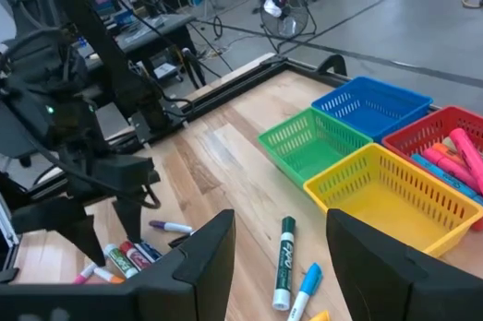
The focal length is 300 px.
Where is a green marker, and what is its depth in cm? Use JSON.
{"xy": [281, 303], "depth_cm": 31.2}
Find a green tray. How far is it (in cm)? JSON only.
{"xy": [307, 143], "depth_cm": 52.3}
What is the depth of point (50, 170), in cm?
78.7
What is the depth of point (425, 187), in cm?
32.5
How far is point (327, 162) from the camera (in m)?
0.475
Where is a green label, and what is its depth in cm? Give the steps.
Position in the image: (286, 245)
Edges: (283, 288), (288, 240)
Apparent size = √((288 − 283)² + (288 − 240)²) = 48 px
Actual size ≈ 5.9 cm
Distance from the camera = focal length × actual size / apparent size = 300 × 5.9 / 48 = 36.9 cm
